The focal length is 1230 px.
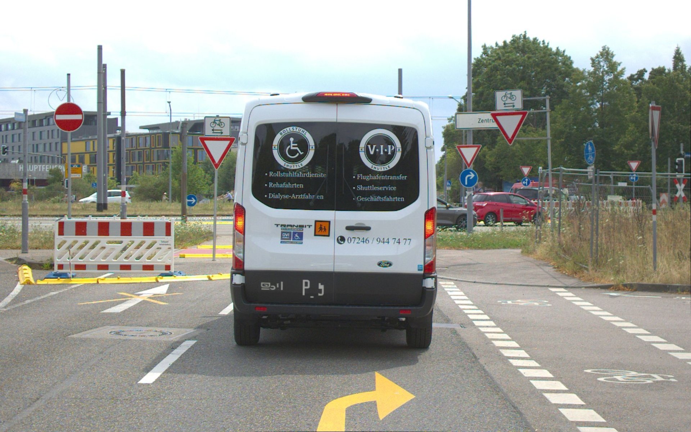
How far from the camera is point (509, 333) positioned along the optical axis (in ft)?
47.5

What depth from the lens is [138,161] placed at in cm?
3116

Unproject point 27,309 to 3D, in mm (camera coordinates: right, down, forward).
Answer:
(-4216, 1296, 16466)

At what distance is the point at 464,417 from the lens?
8763mm

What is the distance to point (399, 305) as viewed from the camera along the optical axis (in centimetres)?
1114

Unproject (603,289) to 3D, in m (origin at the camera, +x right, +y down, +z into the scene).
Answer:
(4.39, 1.31, 20.85)

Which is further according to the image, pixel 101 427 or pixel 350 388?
pixel 350 388

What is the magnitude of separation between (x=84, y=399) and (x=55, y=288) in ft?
36.0

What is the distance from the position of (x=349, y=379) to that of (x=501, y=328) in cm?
493

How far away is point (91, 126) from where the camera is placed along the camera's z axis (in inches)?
981

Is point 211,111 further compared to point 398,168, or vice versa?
point 211,111

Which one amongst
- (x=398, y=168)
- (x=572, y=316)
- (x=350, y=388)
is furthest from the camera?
(x=572, y=316)

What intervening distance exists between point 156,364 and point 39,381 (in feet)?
4.71

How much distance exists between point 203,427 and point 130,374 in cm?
255

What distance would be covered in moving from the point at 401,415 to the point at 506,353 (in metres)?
3.95

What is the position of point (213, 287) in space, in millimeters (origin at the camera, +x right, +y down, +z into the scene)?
(-2121, 1242, 20244)

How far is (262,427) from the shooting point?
8.21 metres

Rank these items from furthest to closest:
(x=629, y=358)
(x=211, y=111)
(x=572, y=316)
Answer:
(x=211, y=111), (x=572, y=316), (x=629, y=358)

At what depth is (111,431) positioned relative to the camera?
8.08m

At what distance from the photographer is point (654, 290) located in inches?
807

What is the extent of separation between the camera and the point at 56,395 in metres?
9.50

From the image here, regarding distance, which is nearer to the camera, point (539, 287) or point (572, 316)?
point (572, 316)

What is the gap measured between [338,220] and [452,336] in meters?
3.26
